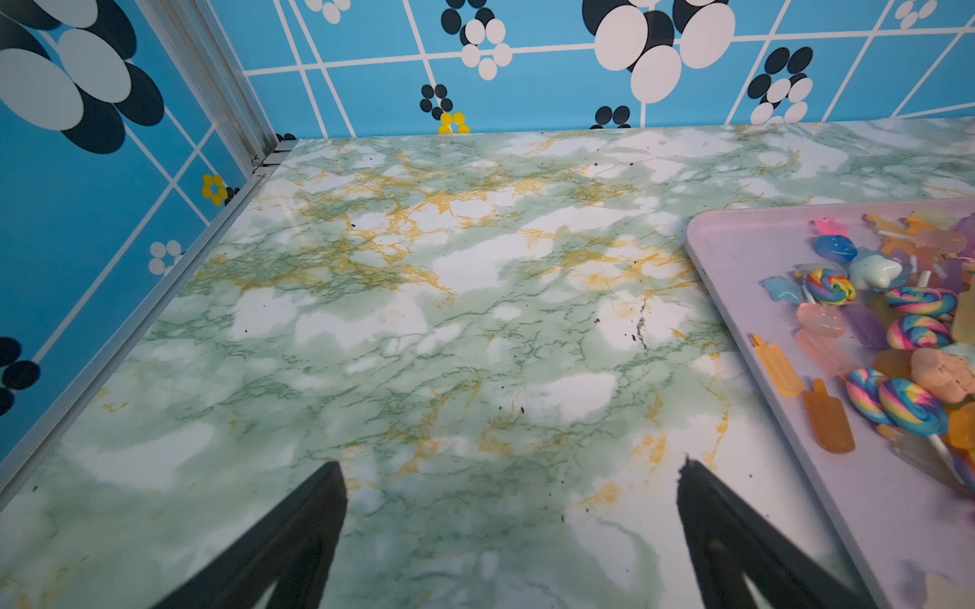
How far do I shift left or right to line up with the lilac tray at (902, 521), in m?
Right by 0.171 meters
Does the robot need to move its hand up or down, as its camera sees things, to point at the lilac tray?
Down
Give the along-axis distance from the fingertip plane to the lilac tray. I need it in m.
0.025 meters
